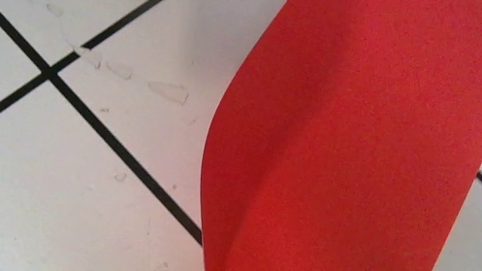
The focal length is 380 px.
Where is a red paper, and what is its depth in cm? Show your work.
Pixel: (357, 118)
Opposite edges: (230, 85), (466, 194)
Span in the image = sqrt((466 - 230)**2 + (194 - 85)**2) = 260 px
True span ~ 10.1 cm
Depth = focal length * true span / span in the image = 380 * 10.1 / 260 = 14.8 cm
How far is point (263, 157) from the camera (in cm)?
14.0
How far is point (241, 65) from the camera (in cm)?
15.3
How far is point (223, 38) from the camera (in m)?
0.155
